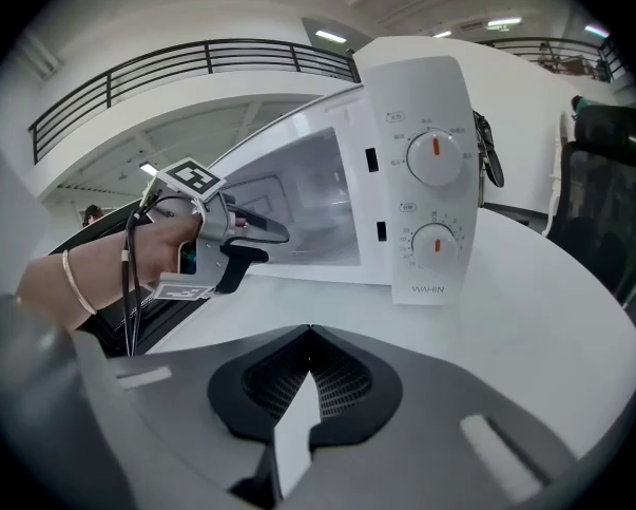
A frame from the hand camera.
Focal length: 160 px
What distance separates the spot at (192,367) from the camera in cm?
=> about 4.9 cm
What's the z-distance of the spot at (451,289) from the camera in cm?
=> about 13.7 cm
Along the viewing direction, how far away is the spot at (179,281) in cm?
=> about 10.6 cm
Depth estimate for the spot at (218,291), please. Give it in cm.
=> about 18.3 cm
